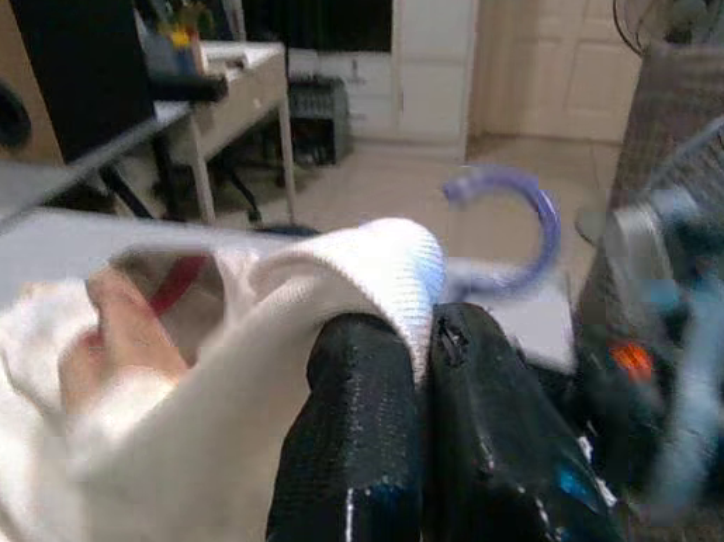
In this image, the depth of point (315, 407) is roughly 6.7cm.
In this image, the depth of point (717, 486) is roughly 21.4cm.
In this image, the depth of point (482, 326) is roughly 7.9cm.
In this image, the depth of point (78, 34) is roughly 86.8cm.
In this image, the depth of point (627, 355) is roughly 22.5cm.
